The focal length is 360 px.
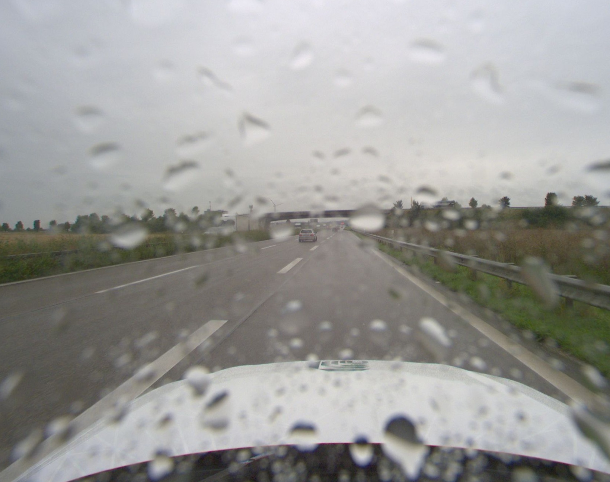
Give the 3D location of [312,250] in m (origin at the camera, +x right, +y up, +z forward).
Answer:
(0.60, -0.59, 24.85)

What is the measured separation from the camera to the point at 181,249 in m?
23.5

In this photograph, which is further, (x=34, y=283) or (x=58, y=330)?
(x=34, y=283)

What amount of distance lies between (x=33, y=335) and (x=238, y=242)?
98.6 feet

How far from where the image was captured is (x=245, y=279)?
10.9 meters

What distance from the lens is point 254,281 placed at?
1048cm

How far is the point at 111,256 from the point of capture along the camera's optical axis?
16.7 m

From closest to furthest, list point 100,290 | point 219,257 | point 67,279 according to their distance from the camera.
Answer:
point 100,290 < point 67,279 < point 219,257

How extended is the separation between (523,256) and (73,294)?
13863 millimetres

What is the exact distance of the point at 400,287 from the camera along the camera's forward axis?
29.4ft

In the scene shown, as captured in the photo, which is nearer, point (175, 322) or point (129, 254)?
point (175, 322)

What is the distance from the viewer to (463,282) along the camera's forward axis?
8.94 metres

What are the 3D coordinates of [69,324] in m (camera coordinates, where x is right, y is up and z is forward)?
(-3.78, -1.31, 6.25)

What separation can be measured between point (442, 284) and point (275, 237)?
150 ft

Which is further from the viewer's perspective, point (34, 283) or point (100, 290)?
point (34, 283)

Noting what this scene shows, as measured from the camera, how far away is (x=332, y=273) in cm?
1180

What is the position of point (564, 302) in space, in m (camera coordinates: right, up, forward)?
(4.18, -0.97, 5.53)

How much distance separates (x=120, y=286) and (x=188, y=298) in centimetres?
314

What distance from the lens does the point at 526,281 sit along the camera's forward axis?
5990mm

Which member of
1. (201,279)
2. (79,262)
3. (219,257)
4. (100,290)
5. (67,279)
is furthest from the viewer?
(219,257)

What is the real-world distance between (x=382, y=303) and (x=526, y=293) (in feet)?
9.88

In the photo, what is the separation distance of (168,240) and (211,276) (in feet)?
39.6

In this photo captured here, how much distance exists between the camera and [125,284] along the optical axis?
35.0 ft
